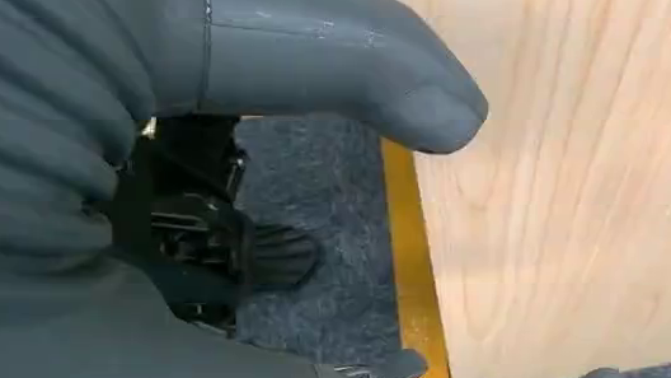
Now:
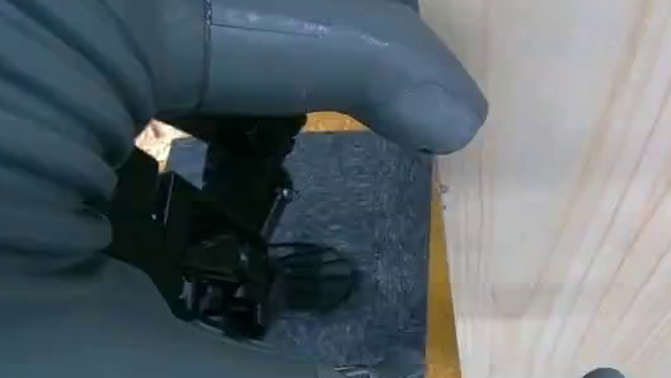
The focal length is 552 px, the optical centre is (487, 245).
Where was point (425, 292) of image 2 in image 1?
[390, 257]
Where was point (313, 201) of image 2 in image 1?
[266, 185]
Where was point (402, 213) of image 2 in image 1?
[357, 185]
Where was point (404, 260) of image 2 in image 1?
[365, 229]
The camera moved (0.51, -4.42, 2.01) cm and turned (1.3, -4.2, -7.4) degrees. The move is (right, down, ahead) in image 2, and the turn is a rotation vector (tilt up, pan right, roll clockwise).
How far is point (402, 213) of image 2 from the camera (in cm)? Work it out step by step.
Same point in image 1: (357, 185)
Lens distortion: small
Without the rotation = (357, 185) rotated by (-1.3, 4.2, 7.4) degrees = (407, 185)
Shift in y = 185 - 213 = -28 px
Pixels from centre = 185 - 245 = -60 px
Depth = (focal length * move down - pixels from centre * move ahead) / shift = (552 * (-4.42) - (-60) * 2.01) / (-28) = (-2439.84 - (-120.6)) / (-28) = -2319.24 / (-28) = 82.8 cm
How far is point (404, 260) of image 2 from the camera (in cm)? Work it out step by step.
Same point in image 1: (365, 229)
Lens distortion: small
Without the rotation = (365, 229) rotated by (-1.3, 4.2, 7.4) degrees = (409, 229)
Shift in y = 229 - 260 = -31 px
Pixels from centre = 229 - 245 = -16 px
Depth = (focal length * move down - pixels from centre * move ahead) / shift = (552 * (-4.42) - (-16) * 2.01) / (-31) = (-2439.84 - (-32.16)) / (-31) = -2407.68 / (-31) = 77.7 cm
